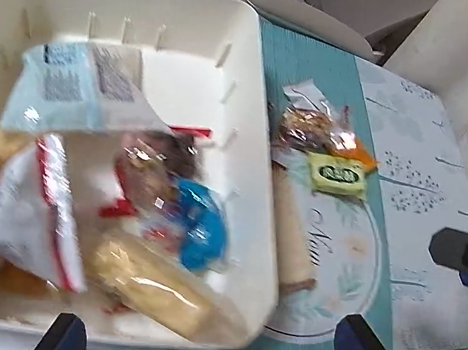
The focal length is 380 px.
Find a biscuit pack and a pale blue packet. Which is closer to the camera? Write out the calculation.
Biscuit pack: at (147, 289), depth ≈ 20.8 cm
Pale blue packet: at (74, 90), depth ≈ 26.4 cm
Comparison: 20.8 < 26.4
Closer: biscuit pack
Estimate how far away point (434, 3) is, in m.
0.45
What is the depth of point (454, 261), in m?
0.15
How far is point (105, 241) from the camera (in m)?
0.22
